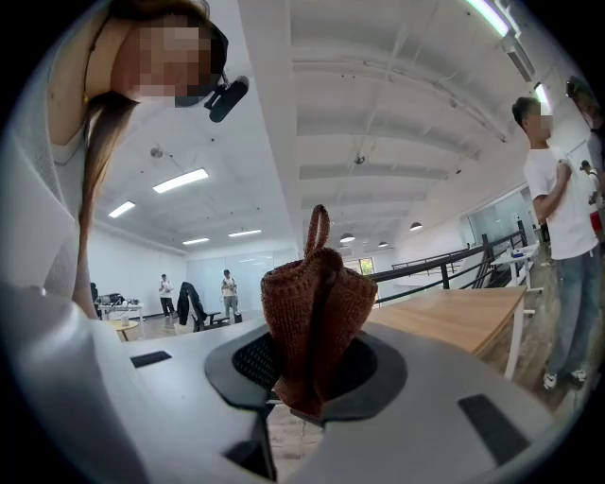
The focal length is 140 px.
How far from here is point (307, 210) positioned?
5414 mm

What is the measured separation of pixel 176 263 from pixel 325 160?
310.74 inches

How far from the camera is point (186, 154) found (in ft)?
7.314

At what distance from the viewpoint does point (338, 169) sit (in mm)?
3690

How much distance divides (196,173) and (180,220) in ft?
13.869

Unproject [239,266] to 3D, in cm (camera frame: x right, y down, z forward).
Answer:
(-312.5, 102.5, 628.7)

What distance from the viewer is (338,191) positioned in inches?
183.97

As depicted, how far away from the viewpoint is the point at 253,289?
6.009 m

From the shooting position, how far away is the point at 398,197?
5.160 metres

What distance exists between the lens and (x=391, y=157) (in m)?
3.193

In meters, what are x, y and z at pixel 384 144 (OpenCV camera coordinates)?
(1.840, -2.379, 2.762)

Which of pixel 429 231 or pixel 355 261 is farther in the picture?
pixel 355 261

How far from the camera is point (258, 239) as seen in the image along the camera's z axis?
259.60 inches

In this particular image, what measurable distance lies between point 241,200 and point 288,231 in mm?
2686

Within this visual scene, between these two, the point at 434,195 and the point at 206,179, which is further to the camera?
the point at 434,195

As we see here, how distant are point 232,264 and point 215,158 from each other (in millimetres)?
4914

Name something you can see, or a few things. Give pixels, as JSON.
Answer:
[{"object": "bunched brown knitted cloth", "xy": [317, 313]}]

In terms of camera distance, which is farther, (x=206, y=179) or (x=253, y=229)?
(x=253, y=229)
